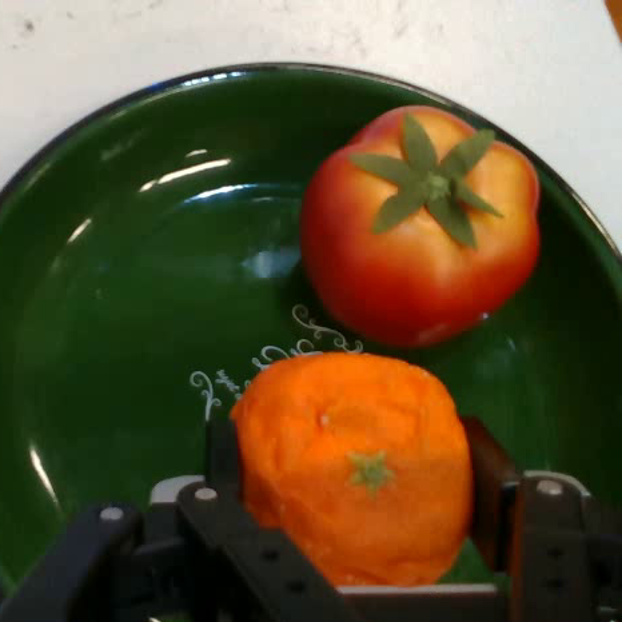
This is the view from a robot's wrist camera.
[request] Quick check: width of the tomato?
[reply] ~73 mm
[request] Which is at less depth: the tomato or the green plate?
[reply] The tomato
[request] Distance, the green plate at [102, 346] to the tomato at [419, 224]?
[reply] ~114 mm
